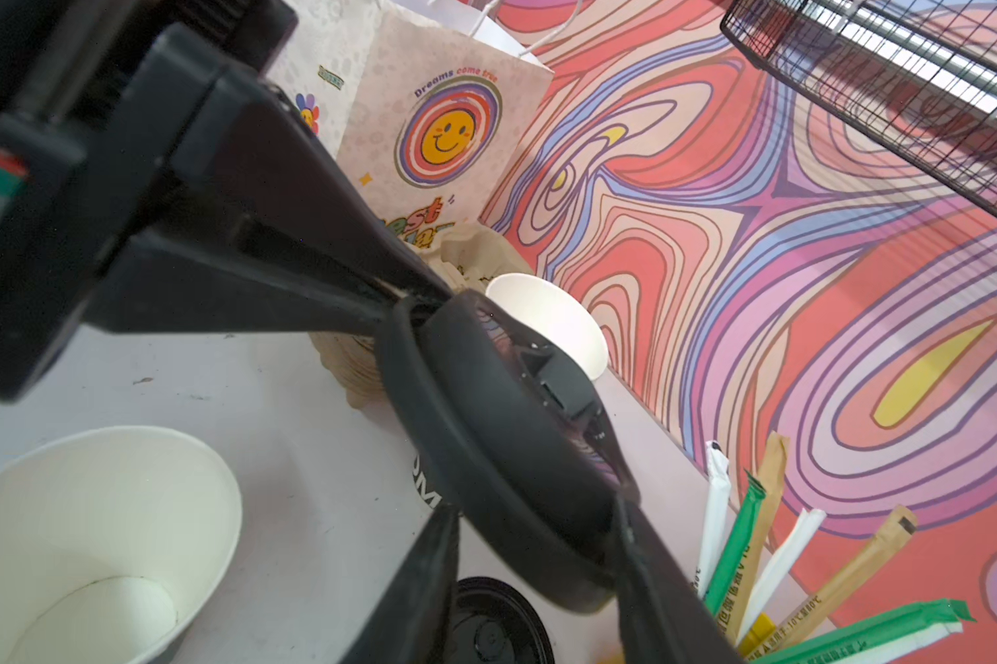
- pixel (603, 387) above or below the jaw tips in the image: above
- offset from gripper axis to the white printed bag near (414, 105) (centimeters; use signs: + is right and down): -10, -4
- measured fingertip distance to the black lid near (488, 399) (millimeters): 29
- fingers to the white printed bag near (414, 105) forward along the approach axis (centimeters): 32
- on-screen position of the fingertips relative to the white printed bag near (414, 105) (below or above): below
